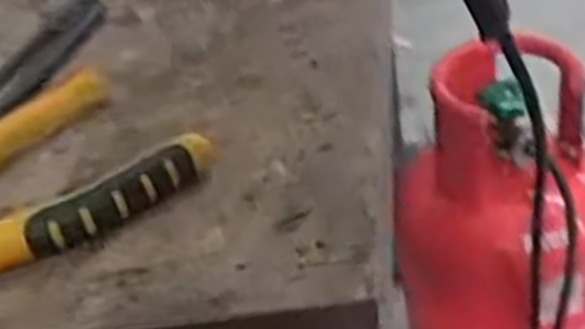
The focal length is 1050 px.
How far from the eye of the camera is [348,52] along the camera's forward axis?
0.430m

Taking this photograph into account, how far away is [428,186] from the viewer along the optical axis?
4.060ft

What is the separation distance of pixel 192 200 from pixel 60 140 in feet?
0.215

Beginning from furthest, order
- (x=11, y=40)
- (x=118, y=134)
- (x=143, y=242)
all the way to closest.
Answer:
1. (x=11, y=40)
2. (x=118, y=134)
3. (x=143, y=242)

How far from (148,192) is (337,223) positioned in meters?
0.068

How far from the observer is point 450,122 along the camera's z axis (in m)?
1.204

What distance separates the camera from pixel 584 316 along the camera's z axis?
1147 mm

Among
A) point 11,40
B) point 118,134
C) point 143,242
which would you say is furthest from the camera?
point 11,40

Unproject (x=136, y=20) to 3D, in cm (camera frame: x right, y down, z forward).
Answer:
(-7.0, -6.5, 47.5)

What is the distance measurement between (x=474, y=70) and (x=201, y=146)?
74.0 cm

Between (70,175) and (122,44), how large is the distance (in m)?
0.087

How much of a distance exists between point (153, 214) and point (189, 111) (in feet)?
0.200

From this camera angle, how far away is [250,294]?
328 mm

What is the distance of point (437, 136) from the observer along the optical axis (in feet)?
4.000

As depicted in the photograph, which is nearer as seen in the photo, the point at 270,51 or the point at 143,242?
the point at 143,242

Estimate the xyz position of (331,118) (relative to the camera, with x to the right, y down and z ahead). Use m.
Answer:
(0.015, -0.017, 0.393)

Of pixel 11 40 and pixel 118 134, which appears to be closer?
pixel 118 134

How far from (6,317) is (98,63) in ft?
0.466

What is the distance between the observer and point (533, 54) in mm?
1107

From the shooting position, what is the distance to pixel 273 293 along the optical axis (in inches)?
12.87

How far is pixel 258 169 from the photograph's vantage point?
1.230 feet

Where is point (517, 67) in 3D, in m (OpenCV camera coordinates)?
(0.238, -0.103, 1.101)
